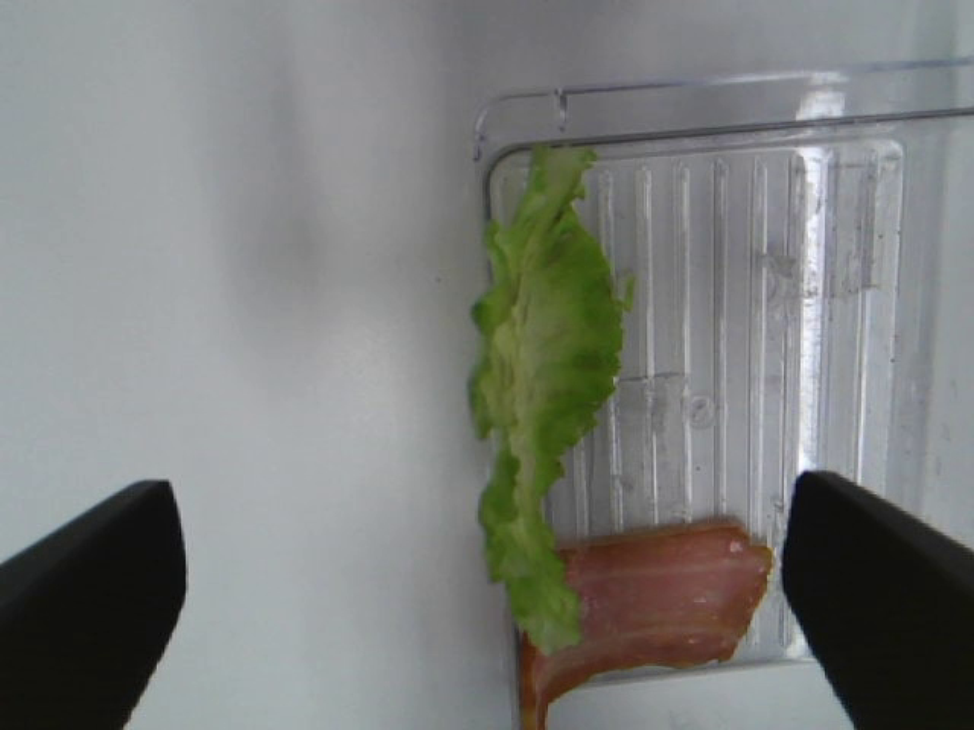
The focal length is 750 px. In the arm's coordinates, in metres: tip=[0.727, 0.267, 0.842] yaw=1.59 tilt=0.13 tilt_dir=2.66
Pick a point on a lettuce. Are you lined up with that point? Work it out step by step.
Lettuce: pixel (550, 315)
Where the gripper would land: (455, 348)
Gap right in the image ≈ 0.026 m
Gap up in the image ≈ 0.013 m
Image right, in the arm's axes = (cos(yaw), sin(yaw)) = (cos(1.59), sin(1.59)) = (-0.019, 1.000)
Image up, in the arm's axes = (-sin(yaw), cos(yaw)) = (-1.000, -0.019)
Move = gap right × image right + gap up × image up = 0.026 × (-0.019, 1.000) + 0.013 × (-1.000, -0.019) = (-0.013, 0.026) m
New position = tip + move = (0.727, 0.267) + (-0.013, 0.026) = (0.714, 0.293) m
Length of the move = √((-0.013)² + 0.026²) = 0.029 m
Lined up (within 0.02 m)? 0.029 ≥ 0.02, so no
